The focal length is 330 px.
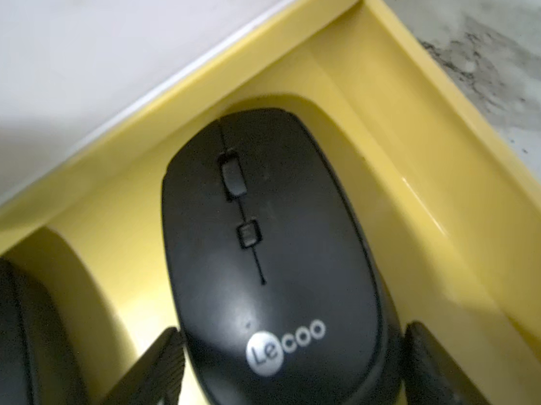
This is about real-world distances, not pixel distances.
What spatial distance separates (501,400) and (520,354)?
0.014m

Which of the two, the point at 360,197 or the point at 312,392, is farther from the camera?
the point at 360,197

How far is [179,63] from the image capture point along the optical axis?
2.49 inches

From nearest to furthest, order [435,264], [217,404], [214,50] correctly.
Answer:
[214,50] < [217,404] < [435,264]

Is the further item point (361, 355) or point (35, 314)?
point (35, 314)

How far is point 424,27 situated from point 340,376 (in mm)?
125

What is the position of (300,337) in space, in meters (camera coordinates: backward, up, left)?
(-0.085, -0.031, -0.008)

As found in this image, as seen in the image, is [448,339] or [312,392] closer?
[312,392]

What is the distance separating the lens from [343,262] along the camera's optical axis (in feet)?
0.285

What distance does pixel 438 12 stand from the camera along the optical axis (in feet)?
0.414

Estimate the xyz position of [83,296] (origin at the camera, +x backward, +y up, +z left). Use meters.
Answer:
(-0.122, -0.030, 0.065)

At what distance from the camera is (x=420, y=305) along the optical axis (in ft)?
0.351

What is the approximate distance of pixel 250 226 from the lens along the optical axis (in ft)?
0.310

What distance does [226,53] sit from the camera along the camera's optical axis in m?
0.065

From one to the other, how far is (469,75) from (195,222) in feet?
0.376

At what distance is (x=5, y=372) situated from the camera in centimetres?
9.9

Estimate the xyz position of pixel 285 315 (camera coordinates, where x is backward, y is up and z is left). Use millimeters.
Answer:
(-87, -26, -4)

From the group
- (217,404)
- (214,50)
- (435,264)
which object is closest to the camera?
(214,50)

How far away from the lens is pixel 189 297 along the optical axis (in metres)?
0.095

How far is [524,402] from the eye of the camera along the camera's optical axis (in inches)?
3.84

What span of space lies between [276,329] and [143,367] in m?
0.033

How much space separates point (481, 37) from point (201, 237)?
0.423 feet

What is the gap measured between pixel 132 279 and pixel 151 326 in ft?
0.056
